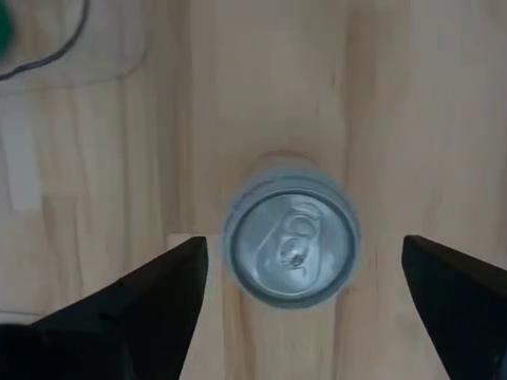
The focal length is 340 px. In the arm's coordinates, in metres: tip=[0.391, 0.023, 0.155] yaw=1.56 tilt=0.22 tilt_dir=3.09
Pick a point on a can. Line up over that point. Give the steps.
Can: pixel (290, 239)
Spot straight below the gripper: (294, 228)
Offset right in the picture ≈ -0.001 m
Offset up in the picture ≈ -0.004 m
Picture right, in the arm's axes = (cos(yaw), sin(yaw)) = (cos(1.56), sin(1.56)) = (0.011, 1.000)
Picture up, in the arm's axes = (-sin(yaw), cos(yaw)) = (-1.000, 0.011)
Move = offset right × picture right + offset up × picture up = -0.001 × (0.011, 1.000) + (-0.004) × (-1.000, 0.011) = (0.004, -0.001) m
Target = tip + move = (0.391, 0.023) + (0.004, -0.001) = (0.395, 0.022) m
Distance to move = √(0.004² + (-0.001)²) = 0.004 m
Already lined up (within 0.02 m)? 0.004 < 0.02, so yes
